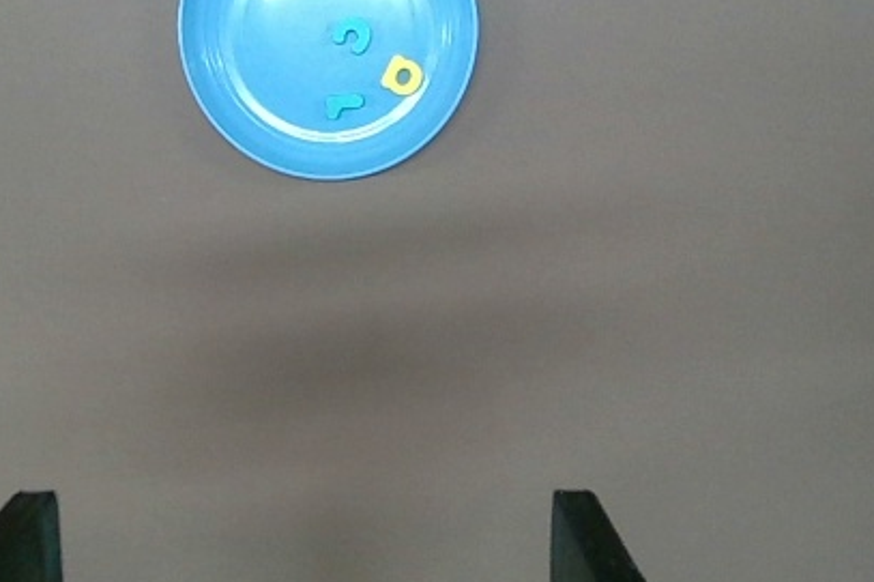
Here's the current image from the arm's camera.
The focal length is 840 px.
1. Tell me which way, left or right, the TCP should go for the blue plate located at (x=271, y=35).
left
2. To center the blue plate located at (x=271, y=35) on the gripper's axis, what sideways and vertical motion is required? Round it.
5 centimetres to the left / 13 centimetres up
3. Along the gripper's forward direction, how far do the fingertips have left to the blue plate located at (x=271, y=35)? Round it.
~42 centimetres
